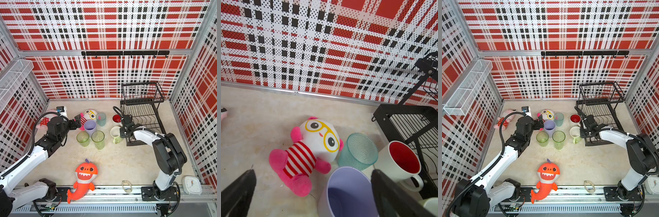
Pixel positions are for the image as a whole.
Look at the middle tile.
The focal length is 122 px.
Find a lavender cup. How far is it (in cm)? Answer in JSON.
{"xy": [345, 187], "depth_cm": 26.1}
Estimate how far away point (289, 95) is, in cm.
50.3
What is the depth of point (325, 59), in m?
0.485
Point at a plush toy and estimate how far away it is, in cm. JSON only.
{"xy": [317, 143], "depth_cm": 30.0}
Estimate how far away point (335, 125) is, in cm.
45.2
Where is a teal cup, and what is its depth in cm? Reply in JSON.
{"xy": [358, 149], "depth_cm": 28.5}
